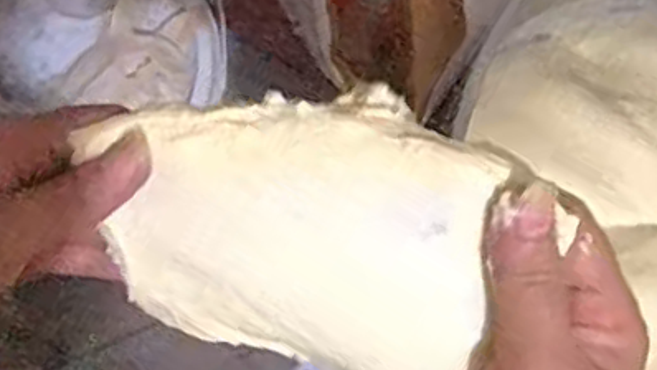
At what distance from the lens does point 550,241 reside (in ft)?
0.969

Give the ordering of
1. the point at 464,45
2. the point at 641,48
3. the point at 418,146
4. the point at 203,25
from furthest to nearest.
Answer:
the point at 203,25
the point at 641,48
the point at 464,45
the point at 418,146

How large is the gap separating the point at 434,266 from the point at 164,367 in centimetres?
104.3

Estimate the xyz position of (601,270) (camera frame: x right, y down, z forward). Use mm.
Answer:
(87, 27, 309)

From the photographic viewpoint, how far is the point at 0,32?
0.970m

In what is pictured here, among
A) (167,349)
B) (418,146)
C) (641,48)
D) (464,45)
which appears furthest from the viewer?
(167,349)

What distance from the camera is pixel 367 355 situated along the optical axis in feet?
1.045

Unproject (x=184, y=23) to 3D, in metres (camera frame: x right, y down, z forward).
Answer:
(-0.151, -0.168, 0.966)

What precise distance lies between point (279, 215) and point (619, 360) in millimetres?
116

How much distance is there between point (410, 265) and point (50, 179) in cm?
12.7

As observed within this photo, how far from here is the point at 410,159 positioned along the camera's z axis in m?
0.302

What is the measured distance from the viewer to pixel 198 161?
1.034ft

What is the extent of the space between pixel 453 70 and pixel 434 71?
1.4 cm

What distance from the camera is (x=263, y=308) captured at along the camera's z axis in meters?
0.329

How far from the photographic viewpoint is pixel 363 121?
0.305 m

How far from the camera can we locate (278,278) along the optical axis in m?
0.324

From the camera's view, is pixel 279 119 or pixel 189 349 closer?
pixel 279 119

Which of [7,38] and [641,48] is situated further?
[7,38]

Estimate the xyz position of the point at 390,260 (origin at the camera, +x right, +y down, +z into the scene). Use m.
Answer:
(0.020, 0.025, 0.312)

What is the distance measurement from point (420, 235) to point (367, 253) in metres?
0.019

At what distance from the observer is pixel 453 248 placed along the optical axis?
1.000ft

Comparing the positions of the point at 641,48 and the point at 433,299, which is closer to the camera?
the point at 433,299

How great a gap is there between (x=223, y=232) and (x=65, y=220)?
55 millimetres
